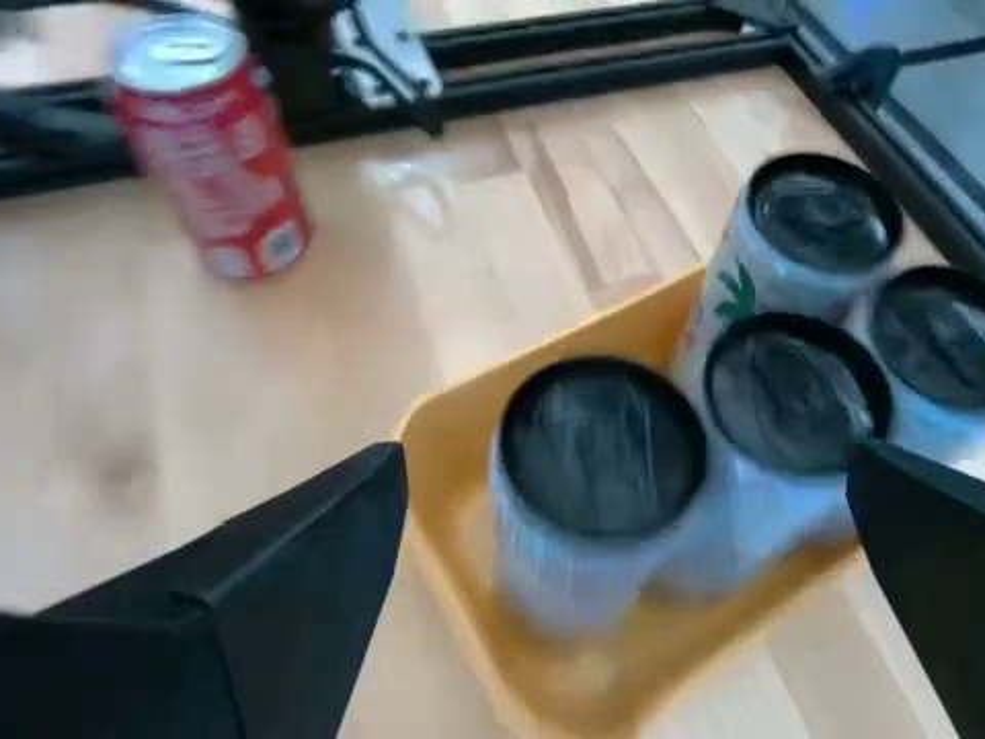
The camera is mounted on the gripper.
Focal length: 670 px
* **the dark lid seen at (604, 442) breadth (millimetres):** 55
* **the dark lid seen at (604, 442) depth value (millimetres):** 178
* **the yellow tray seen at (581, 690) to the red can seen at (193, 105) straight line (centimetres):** 30
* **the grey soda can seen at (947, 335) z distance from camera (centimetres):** 21
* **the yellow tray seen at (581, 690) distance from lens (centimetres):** 28
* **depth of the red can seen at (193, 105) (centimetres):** 28
